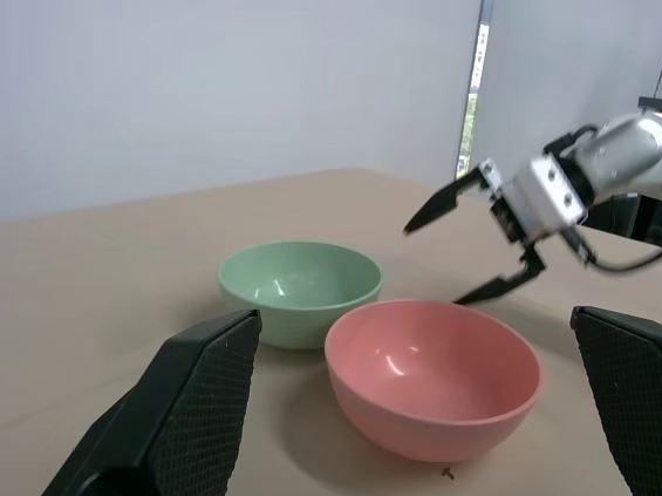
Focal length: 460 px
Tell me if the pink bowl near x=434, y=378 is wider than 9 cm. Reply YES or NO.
YES
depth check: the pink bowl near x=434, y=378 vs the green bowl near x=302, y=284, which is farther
the green bowl
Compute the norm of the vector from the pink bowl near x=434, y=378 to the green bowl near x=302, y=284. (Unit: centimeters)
16.1 cm
